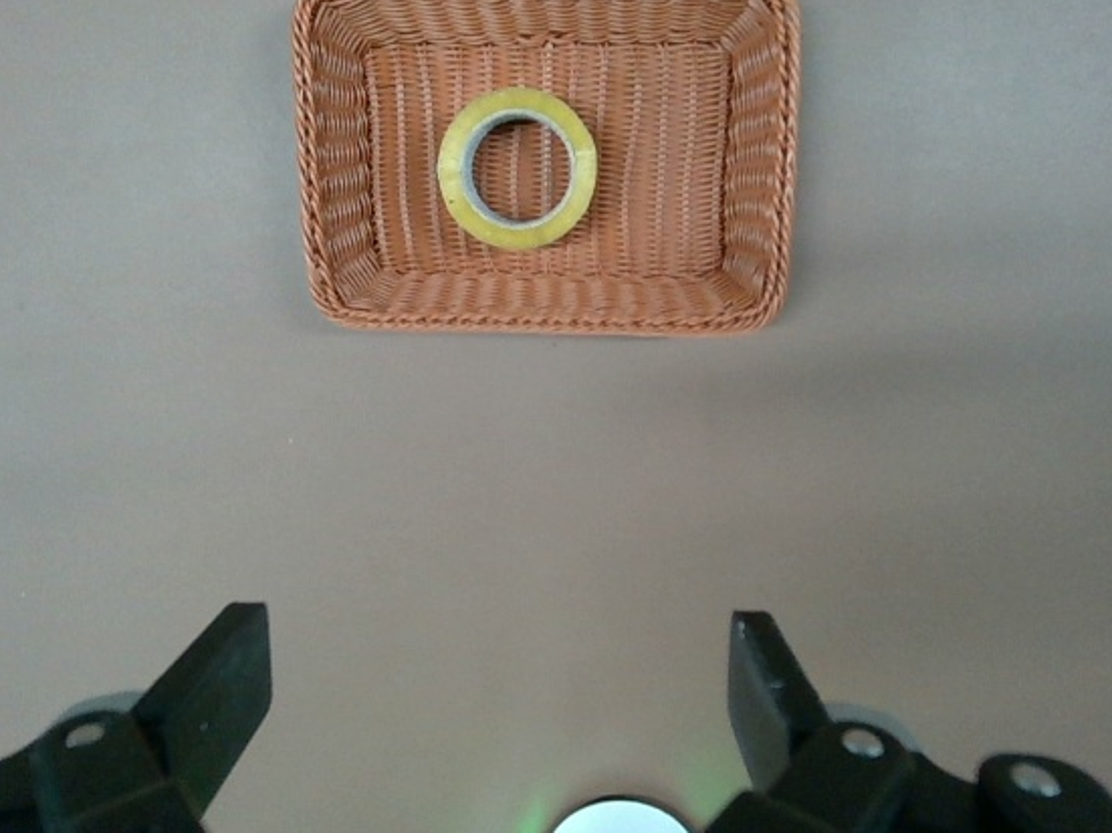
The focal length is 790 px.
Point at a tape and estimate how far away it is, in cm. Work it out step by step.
Pixel: (507, 105)
Endpoints: (517, 87), (517, 249)
Size in pixels = 249 - 87 = 162 px
Real size ≈ 11.3 cm
Distance from the camera = focal length · real size / size in pixels = 790 · 11.3 / 162 = 55.1 cm
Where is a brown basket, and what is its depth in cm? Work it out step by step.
Pixel: (677, 61)
Endpoints: (299, 152), (794, 152)
Size in pixels = 794 - 299 = 495 px
Real size ≈ 34.4 cm
Distance from the camera = focal length · real size / size in pixels = 790 · 34.4 / 495 = 54.9 cm
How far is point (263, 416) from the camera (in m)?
0.65
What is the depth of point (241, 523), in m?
0.67
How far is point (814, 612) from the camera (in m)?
0.67
